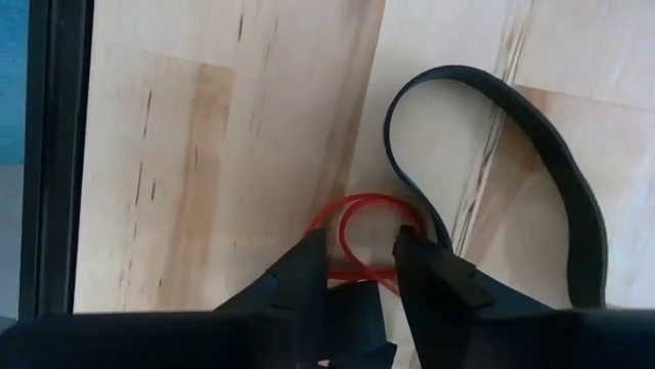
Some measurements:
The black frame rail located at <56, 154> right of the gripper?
no
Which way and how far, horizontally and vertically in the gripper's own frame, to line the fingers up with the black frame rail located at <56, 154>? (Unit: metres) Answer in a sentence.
To center the black frame rail located at <56, 154> on the tool axis, the gripper moves 0.110 metres left and 0.024 metres up.
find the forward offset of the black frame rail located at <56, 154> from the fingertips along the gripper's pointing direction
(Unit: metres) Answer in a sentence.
The forward offset of the black frame rail located at <56, 154> from the gripper's fingertips along the gripper's pointing direction is 0.019 metres.
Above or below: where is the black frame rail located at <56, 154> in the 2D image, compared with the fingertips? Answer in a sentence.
In the 2D image, the black frame rail located at <56, 154> is above the fingertips.
